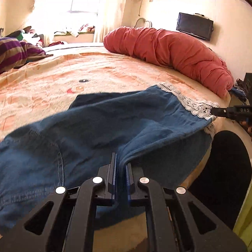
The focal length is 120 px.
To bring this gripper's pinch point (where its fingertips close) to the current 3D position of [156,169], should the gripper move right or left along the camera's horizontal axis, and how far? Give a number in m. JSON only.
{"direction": "right", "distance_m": 0.044}

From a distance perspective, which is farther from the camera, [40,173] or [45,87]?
[45,87]

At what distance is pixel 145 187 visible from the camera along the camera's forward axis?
0.071m

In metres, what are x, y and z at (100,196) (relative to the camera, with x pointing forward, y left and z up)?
(0.065, 0.016, -0.045)

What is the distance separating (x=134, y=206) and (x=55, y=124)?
135 mm

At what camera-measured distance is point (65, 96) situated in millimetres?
269

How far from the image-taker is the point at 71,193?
0.219 feet

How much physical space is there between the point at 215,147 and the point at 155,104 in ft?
0.628

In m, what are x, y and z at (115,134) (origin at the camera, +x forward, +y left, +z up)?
(0.162, 0.015, -0.012)

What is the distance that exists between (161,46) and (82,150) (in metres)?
0.789

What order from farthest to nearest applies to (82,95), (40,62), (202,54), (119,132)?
(202,54) → (40,62) → (82,95) → (119,132)

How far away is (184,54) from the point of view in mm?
595

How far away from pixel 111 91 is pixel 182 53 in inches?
24.35

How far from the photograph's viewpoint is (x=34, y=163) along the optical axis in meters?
0.105

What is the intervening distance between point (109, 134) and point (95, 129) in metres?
0.020

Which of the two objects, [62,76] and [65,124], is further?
[62,76]

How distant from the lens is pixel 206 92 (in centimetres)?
51.0

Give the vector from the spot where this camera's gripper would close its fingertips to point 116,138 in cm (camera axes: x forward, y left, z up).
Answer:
(2.9, 0.6, 2.1)

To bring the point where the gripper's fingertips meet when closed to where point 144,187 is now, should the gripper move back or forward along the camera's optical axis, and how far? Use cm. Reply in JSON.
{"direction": "back", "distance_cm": 5.8}

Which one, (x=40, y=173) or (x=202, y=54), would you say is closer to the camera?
(x=40, y=173)

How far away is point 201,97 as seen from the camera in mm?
416

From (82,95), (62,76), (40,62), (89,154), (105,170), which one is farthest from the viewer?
(40,62)

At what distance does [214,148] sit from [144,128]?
8.32 inches

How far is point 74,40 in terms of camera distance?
201.4cm

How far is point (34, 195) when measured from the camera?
0.077m

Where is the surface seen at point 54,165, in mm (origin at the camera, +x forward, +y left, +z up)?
(113, 81, -45)

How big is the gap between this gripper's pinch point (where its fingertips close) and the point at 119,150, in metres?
0.014
